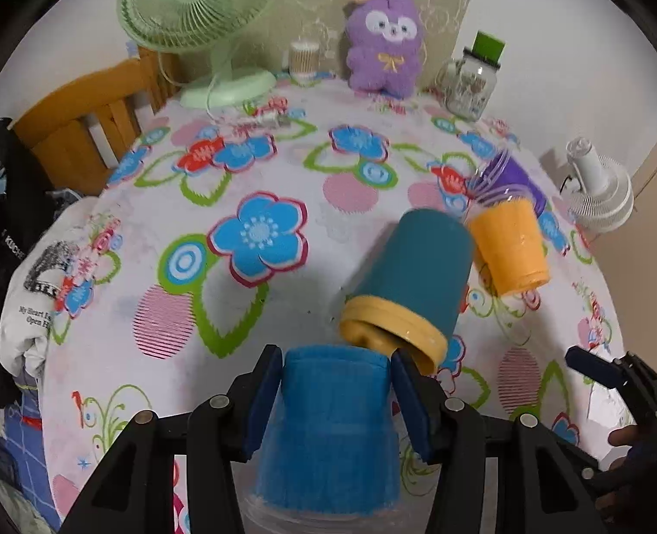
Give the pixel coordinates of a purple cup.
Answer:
(515,180)

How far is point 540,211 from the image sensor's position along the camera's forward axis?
0.220 meters

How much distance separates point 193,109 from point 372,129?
0.928 ft

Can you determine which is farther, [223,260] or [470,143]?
[470,143]

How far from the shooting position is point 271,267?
198mm

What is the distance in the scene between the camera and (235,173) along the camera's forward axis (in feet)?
0.823

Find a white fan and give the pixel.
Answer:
(599,189)

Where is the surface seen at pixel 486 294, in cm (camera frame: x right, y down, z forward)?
(13.9, 2.3, 20.5)

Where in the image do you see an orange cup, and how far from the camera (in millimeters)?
(510, 245), 175 millimeters

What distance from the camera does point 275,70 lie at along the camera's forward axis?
428mm

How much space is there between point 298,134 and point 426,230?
217 mm

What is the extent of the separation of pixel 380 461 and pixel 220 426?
2.46 inches

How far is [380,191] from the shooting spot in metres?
0.253

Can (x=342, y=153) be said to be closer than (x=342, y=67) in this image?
Yes

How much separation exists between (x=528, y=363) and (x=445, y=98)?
0.467 meters

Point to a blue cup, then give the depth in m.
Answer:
(331, 426), 0.088 m

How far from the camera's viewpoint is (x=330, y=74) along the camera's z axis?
43.4 cm

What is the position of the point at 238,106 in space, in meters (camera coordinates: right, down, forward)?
(-0.138, -0.248, 0.336)

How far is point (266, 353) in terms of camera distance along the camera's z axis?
10.8 centimetres

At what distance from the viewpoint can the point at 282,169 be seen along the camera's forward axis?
0.258 metres
